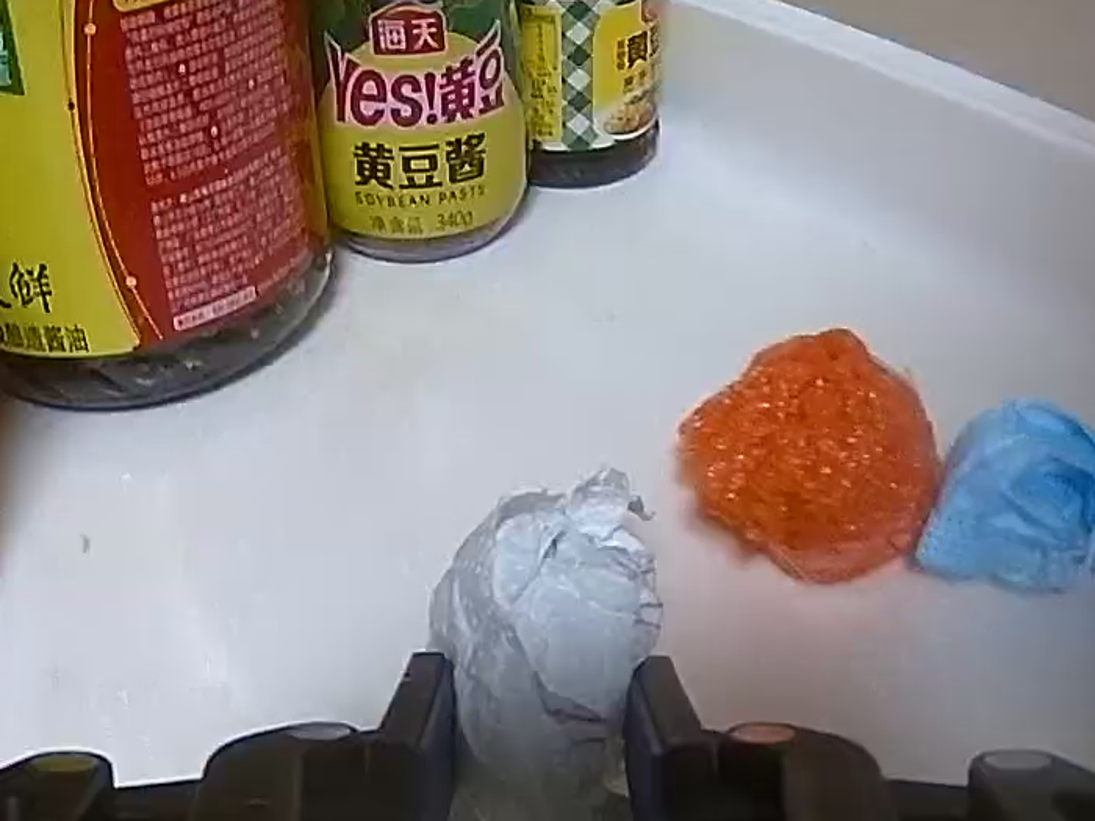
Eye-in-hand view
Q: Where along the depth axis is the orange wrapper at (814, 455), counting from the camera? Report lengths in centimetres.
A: 23.1
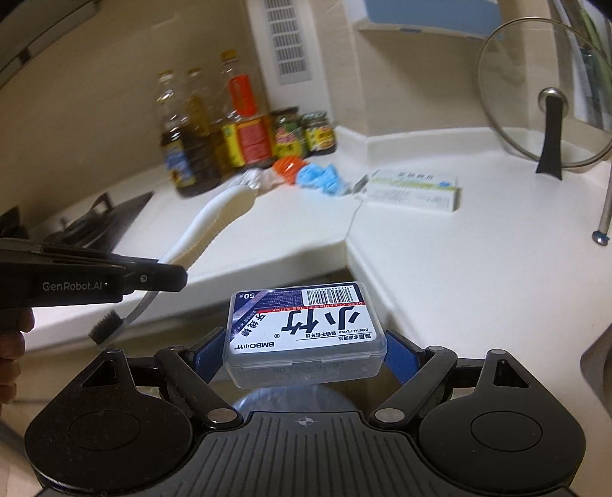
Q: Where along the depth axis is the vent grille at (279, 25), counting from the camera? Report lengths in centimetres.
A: 49.7
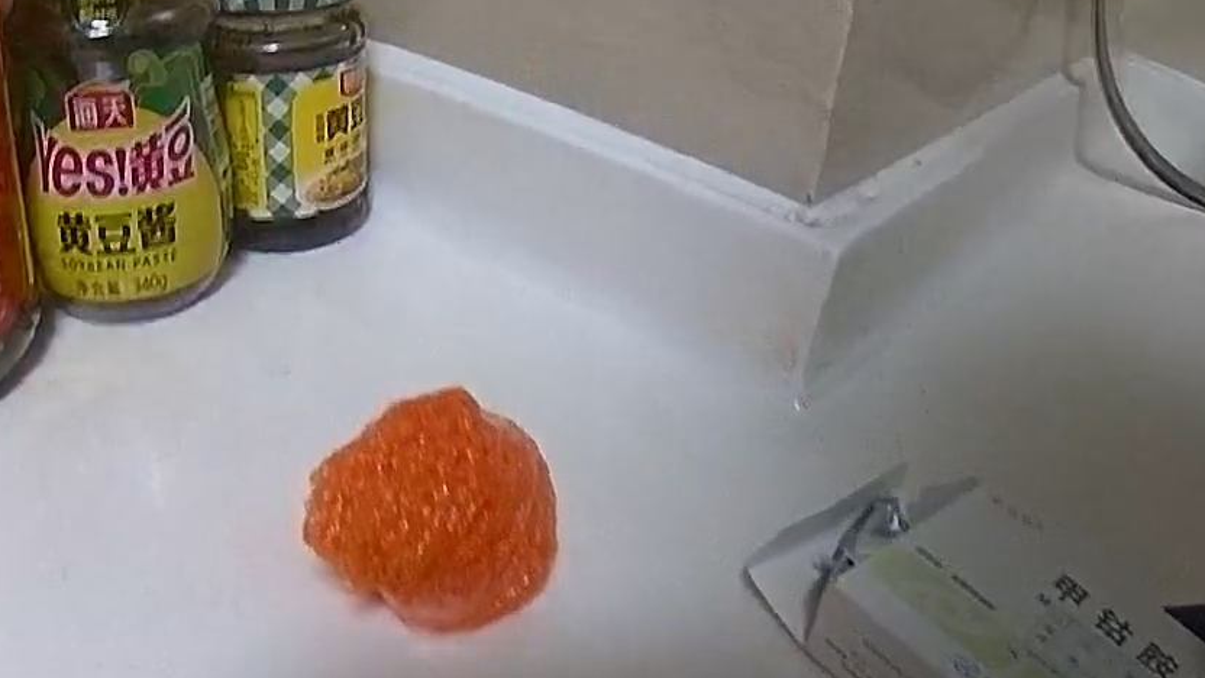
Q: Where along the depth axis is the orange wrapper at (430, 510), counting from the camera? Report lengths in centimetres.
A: 22.5
